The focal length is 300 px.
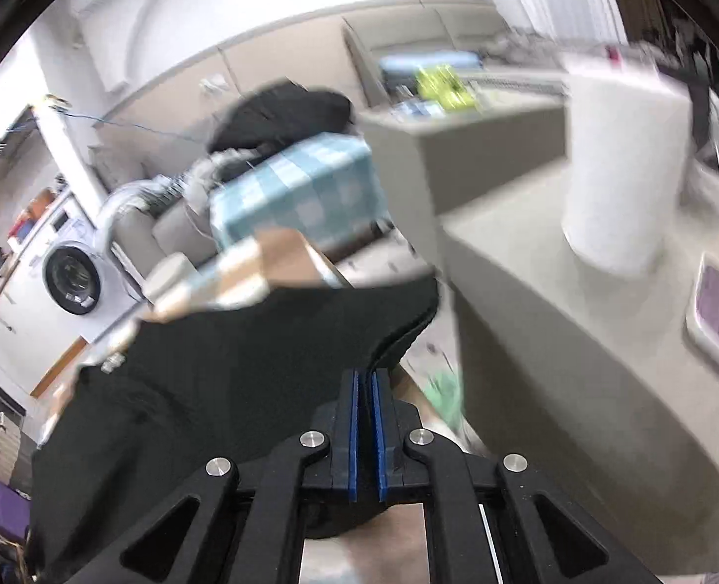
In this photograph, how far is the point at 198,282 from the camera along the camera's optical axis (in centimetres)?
42.6

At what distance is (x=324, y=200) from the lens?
1.030 meters

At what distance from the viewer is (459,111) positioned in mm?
518

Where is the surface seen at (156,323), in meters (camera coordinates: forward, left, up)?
(0.355, 0.284, -0.041)

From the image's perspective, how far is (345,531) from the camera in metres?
0.135

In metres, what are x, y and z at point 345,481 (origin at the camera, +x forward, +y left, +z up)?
(0.066, 0.004, -0.048)

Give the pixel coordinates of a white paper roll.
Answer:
(620, 173)

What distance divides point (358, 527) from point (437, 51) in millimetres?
3734

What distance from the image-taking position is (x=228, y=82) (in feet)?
6.538

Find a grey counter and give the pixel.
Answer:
(570, 320)

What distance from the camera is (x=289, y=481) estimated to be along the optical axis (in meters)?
0.061

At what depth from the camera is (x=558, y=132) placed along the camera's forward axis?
1.696 feet

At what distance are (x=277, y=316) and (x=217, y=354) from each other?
7.4cm

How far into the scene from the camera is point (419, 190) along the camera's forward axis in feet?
2.103

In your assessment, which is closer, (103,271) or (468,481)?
(468,481)

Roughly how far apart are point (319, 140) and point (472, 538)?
157.3 cm

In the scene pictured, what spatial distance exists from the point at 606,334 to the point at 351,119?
1912 mm

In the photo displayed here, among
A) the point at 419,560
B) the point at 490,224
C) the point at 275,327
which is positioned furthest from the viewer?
the point at 275,327

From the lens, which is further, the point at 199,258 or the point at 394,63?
the point at 394,63
